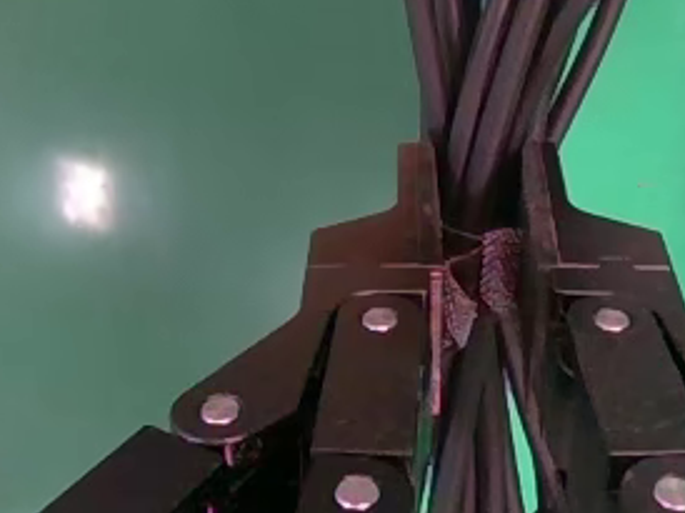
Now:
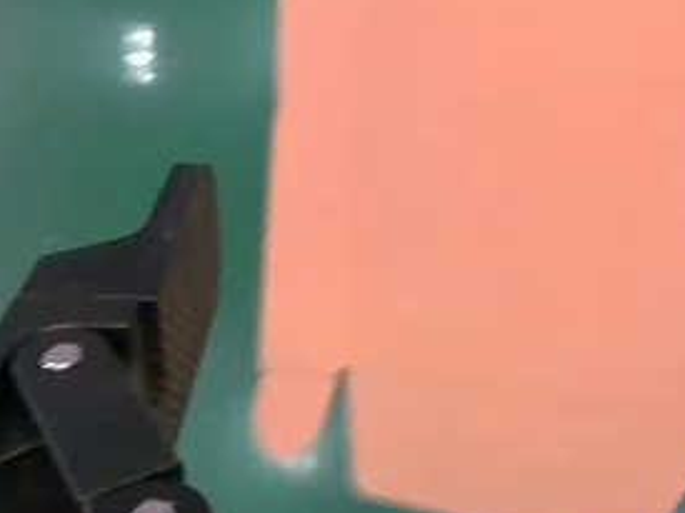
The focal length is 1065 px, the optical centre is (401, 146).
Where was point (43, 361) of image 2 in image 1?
on the gripper
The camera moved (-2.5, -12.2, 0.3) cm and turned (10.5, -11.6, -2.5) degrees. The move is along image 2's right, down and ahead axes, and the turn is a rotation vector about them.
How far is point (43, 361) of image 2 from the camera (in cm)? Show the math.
In image 1: it moves with the camera, so can't triangulate
Estimated depth ≈ 11.1 cm
